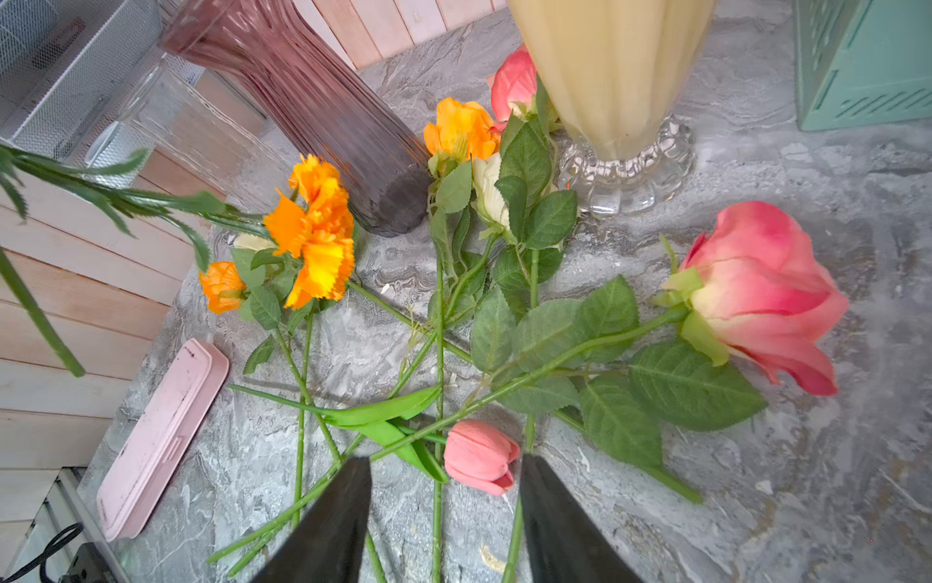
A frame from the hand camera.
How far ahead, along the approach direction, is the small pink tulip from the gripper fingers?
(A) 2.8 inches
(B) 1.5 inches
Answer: A
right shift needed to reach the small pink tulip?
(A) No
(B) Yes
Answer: B
